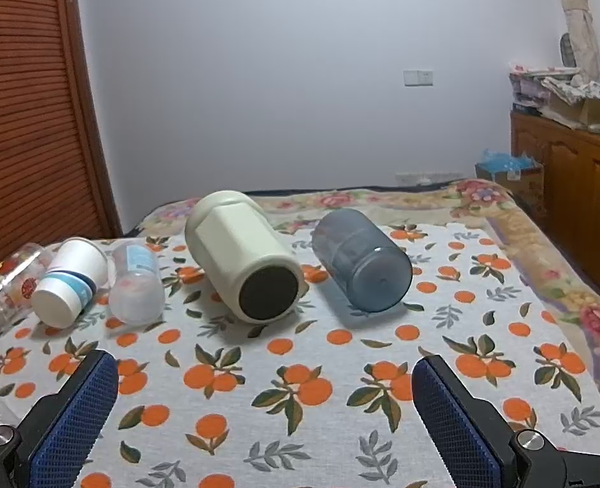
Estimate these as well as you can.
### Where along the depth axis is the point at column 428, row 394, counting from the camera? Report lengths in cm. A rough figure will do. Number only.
10

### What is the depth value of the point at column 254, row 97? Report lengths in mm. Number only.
2109

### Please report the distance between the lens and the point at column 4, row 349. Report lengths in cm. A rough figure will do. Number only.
30

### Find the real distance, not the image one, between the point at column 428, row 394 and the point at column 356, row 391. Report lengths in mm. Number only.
161

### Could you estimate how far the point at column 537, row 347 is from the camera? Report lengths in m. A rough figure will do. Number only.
0.26

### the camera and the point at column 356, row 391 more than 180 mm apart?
yep

